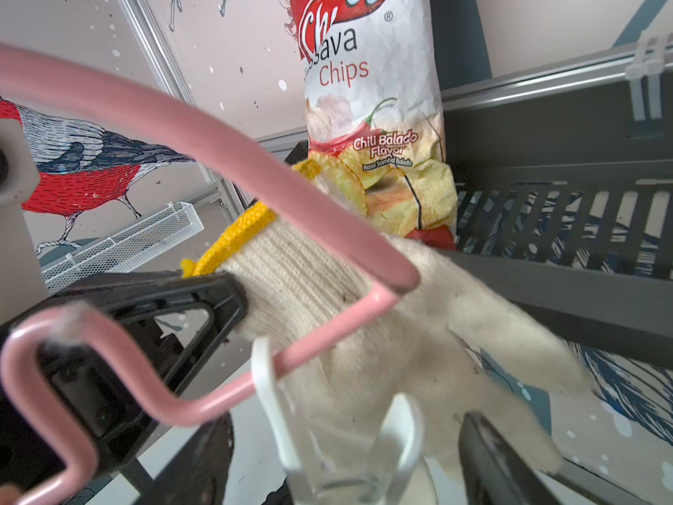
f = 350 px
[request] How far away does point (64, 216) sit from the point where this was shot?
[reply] 25.4 in
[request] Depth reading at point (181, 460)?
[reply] 3.1 in
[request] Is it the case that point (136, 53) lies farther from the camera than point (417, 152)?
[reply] Yes
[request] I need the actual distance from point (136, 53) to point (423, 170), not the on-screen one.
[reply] 27.4 in
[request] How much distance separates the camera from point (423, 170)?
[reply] 9.7 in
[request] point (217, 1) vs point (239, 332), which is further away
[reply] Point (217, 1)
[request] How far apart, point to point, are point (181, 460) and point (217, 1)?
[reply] 23.7 in
